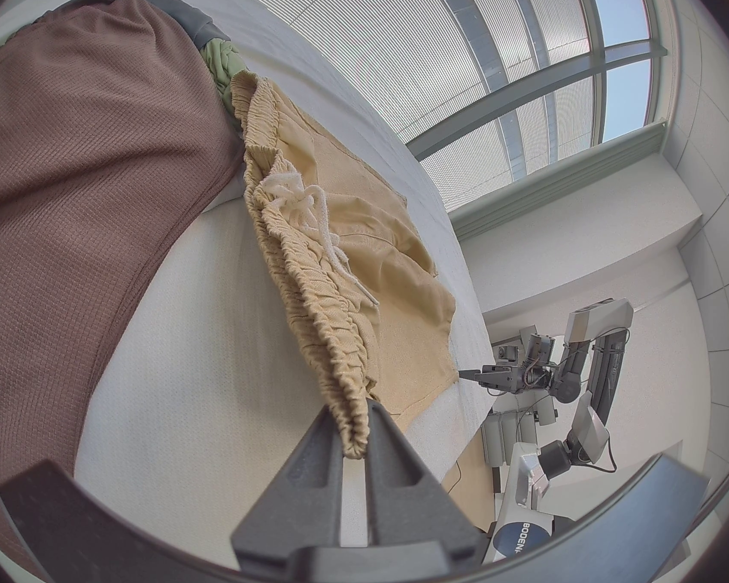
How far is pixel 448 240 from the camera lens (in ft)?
3.22

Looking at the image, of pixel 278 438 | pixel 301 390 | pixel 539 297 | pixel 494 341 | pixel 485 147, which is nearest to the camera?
pixel 278 438

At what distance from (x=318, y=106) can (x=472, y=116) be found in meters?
1.31

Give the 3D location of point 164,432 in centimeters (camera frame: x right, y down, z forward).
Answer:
(-10.5, 7.7, 7.8)

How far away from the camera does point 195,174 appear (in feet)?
0.37

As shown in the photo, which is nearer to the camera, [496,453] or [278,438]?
[278,438]

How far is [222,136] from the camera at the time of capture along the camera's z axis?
5.31 inches

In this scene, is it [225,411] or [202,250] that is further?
[202,250]

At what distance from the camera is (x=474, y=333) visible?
735mm

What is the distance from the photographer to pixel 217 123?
5.16 inches

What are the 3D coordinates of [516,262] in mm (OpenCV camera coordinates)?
(1420, -261, 1853)

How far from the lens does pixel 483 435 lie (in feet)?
6.63

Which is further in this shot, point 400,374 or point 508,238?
point 508,238

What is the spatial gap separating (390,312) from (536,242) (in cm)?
220.5

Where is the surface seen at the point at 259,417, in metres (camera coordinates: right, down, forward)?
(-0.069, 0.085, 0.127)

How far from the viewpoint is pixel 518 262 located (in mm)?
1836

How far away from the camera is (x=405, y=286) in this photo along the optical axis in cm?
29.2

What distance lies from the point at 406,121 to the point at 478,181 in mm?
804

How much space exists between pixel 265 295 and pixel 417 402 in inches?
9.07

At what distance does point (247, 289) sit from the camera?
6.04 inches

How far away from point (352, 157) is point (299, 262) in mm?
327

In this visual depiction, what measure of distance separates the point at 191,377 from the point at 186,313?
39 mm

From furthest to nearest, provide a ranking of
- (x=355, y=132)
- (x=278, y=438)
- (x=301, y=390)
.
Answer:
(x=355, y=132)
(x=301, y=390)
(x=278, y=438)
